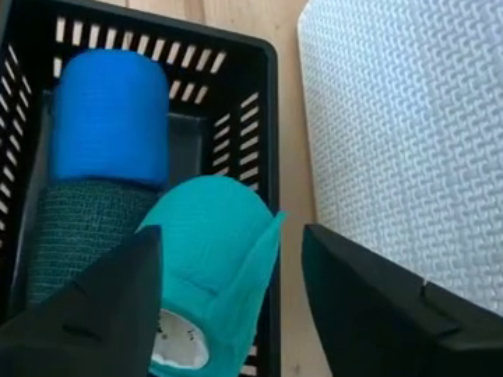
The teal bandage roll located at column 221, row 228 won't move. To reach it, does the blue roll located at column 112, row 94 go up or down in the image?
Down

Given that the blue roll located at column 112, row 94 won't move, must the teal bandage roll located at column 221, row 228 go left or right to reach it?
Left

